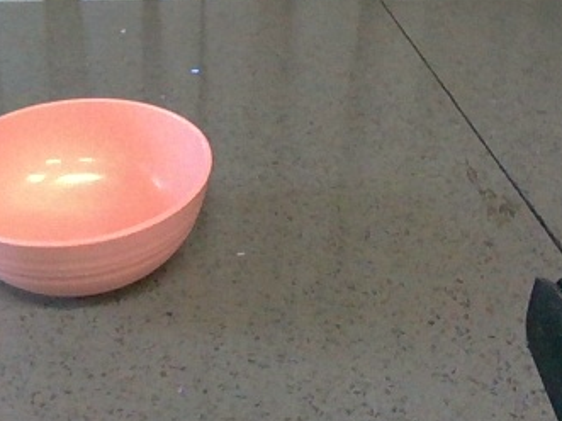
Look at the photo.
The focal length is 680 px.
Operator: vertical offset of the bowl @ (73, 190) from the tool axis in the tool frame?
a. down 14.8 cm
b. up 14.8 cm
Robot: a.
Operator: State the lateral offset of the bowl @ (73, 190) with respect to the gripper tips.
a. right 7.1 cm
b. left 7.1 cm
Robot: b.
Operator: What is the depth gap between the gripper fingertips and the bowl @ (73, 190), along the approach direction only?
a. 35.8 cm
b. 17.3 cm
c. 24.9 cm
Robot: c.
